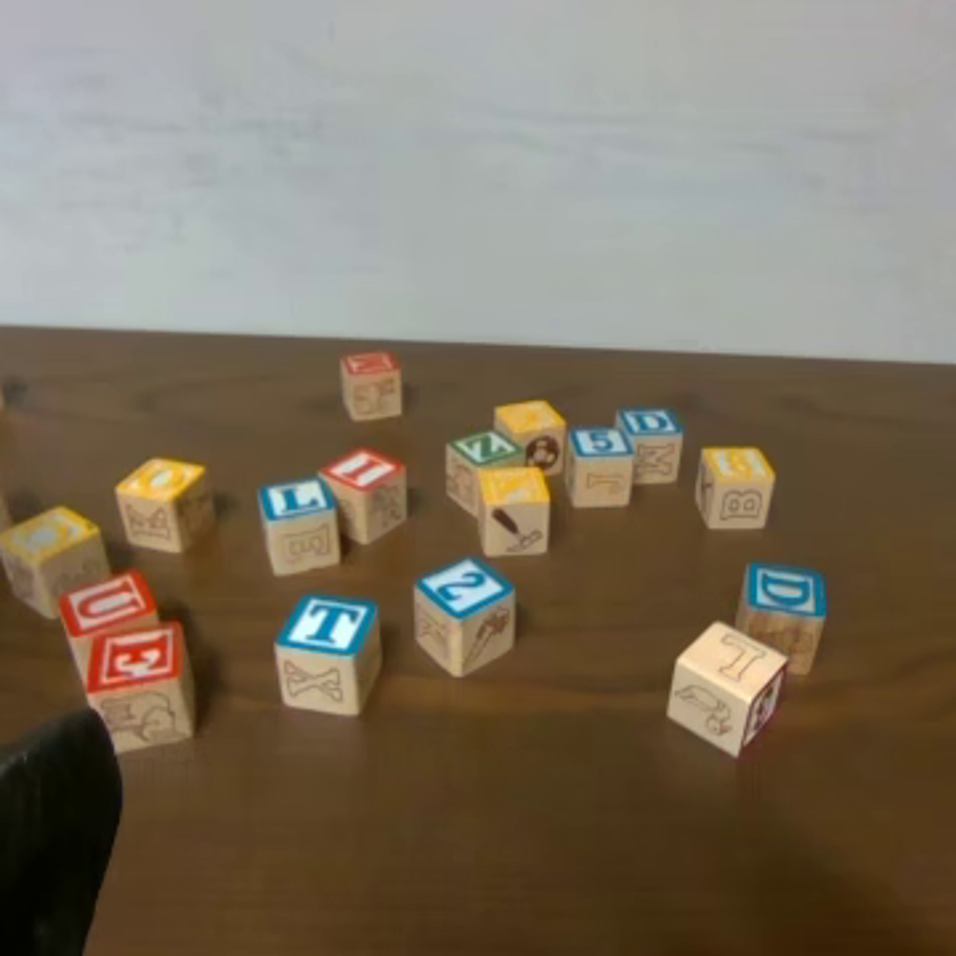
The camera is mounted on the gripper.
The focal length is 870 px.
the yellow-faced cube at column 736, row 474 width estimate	36 millimeters
